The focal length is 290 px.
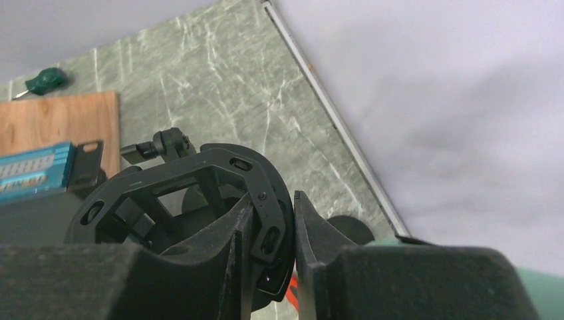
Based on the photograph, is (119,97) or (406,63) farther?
(119,97)

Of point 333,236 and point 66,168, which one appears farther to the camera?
point 66,168

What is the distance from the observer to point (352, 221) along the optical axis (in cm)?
48.5

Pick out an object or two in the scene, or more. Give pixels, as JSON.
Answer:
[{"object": "black ring mount", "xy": [199, 193]}]

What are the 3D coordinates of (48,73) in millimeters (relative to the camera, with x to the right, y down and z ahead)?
(-408, -146, 487)

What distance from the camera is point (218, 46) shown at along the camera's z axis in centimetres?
55.5

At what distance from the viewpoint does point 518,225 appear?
303mm

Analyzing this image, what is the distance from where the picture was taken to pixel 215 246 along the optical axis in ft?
0.25

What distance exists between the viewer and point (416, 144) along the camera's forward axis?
1.312 ft

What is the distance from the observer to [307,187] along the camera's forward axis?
0.51m

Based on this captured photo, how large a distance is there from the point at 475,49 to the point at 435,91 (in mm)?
72

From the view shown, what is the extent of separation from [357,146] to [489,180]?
0.25 m

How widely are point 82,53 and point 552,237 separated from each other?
0.74 metres

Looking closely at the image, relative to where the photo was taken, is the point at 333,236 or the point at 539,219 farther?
the point at 539,219

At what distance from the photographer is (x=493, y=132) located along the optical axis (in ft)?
0.92

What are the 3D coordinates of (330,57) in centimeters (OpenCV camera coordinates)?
(7.7, -17.8, 50.6)

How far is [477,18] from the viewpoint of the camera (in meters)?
0.24

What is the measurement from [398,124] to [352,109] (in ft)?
0.39
